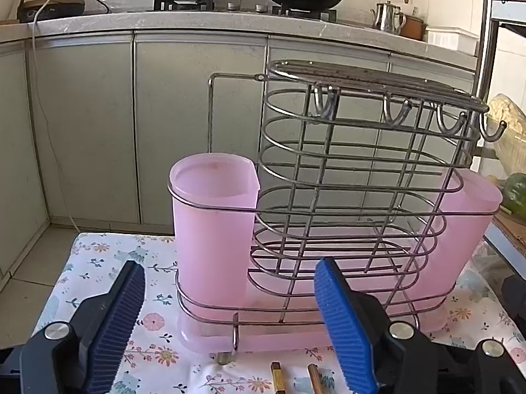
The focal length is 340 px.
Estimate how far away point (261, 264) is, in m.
0.330
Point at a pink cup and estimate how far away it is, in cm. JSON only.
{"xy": [214, 240], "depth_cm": 21.7}
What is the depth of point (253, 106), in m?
0.993
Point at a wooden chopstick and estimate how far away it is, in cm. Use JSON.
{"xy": [275, 366], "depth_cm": 25.5}
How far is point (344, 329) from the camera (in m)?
0.083
